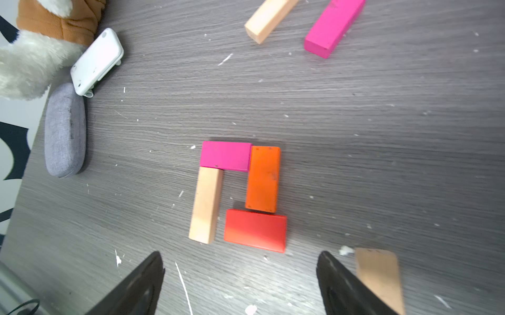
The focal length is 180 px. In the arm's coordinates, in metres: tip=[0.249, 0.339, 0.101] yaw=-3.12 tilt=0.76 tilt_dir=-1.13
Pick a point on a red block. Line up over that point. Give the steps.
Red block: pixel (251, 229)
Spot straight below the gripper: (273, 235)
Gap right in the picture: about -0.021 m
Gap up in the picture: about 0.004 m
Picture right, in the arm's axes = (cos(yaw), sin(yaw)) = (cos(-3.12), sin(-3.12)) = (-1.000, -0.022)
Picture up, in the arm's axes = (-sin(yaw), cos(yaw)) = (0.022, -1.000)
Move = gap right * picture right + gap up * picture up = -0.021 * (-1.000, -0.022) + 0.004 * (0.022, -1.000) = (0.021, -0.004) m
Goal = tip + move = (0.249, 0.339) + (0.021, -0.004) = (0.270, 0.335) m
Length of the move = sqrt(0.021^2 + (-0.004)^2) = 0.021 m
Lined up before moving (within 0.02 m)? 0.021 >= 0.02, so no
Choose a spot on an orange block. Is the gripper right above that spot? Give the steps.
Orange block: pixel (265, 155)
Spot straight below the gripper: (273, 235)
Gap right in the picture: about -0.005 m
Gap up in the picture: about 0.070 m
Picture right, in the arm's axes = (cos(yaw), sin(yaw)) = (cos(-3.12), sin(-3.12)) = (-1.000, -0.022)
Picture up, in the arm's axes = (-sin(yaw), cos(yaw)) = (0.022, -1.000)
Move = gap right * picture right + gap up * picture up = -0.005 * (-1.000, -0.022) + 0.070 * (0.022, -1.000) = (0.007, -0.070) m
Goal = tip + move = (0.249, 0.339) + (0.007, -0.070) = (0.256, 0.269) m
Length of the move = sqrt(0.007^2 + (-0.070)^2) = 0.070 m
Lined up (within 0.02 m)? 0.070 >= 0.02, so no
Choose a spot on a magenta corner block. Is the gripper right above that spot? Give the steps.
Magenta corner block: pixel (225, 155)
Spot straight below the gripper: (273, 235)
Gap right in the picture: about -0.050 m
Gap up in the picture: about 0.073 m
Picture right, in the arm's axes = (cos(yaw), sin(yaw)) = (cos(-3.12), sin(-3.12)) = (-1.000, -0.022)
Picture up, in the arm's axes = (-sin(yaw), cos(yaw)) = (0.022, -1.000)
Move = gap right * picture right + gap up * picture up = -0.050 * (-1.000, -0.022) + 0.073 * (0.022, -1.000) = (0.052, -0.072) m
Goal = tip + move = (0.249, 0.339) + (0.052, -0.072) = (0.301, 0.267) m
Length of the move = sqrt(0.052^2 + (-0.072)^2) = 0.089 m
Lined up (within 0.02 m)? 0.089 >= 0.02, so no
